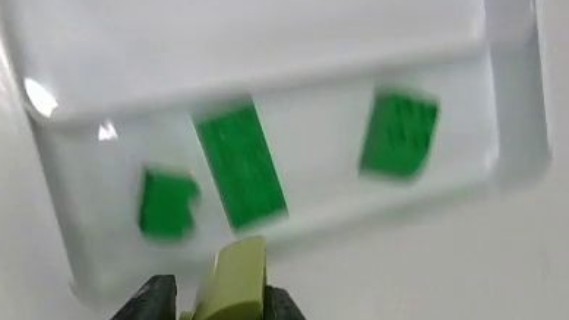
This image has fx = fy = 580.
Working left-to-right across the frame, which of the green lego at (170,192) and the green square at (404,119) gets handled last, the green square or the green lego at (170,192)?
The green square
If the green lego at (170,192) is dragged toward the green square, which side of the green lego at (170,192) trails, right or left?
Left
